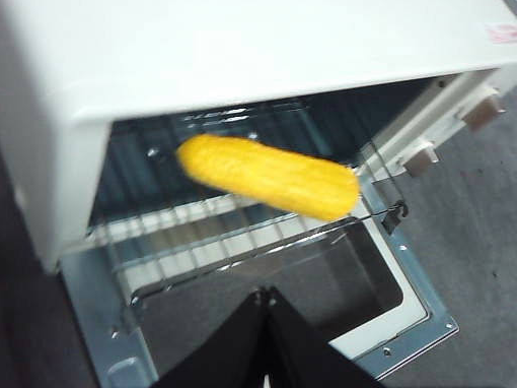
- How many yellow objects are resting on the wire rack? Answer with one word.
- One
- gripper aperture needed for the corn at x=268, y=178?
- Somewhere near 3.6cm.
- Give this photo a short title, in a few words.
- Yellow item on an open oven's rack
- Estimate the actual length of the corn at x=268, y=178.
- Probably 12.7cm.
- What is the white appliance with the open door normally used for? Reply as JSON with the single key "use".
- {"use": "heating, toasting or baking food"}
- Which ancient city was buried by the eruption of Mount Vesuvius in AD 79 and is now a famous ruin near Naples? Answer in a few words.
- Pompeii
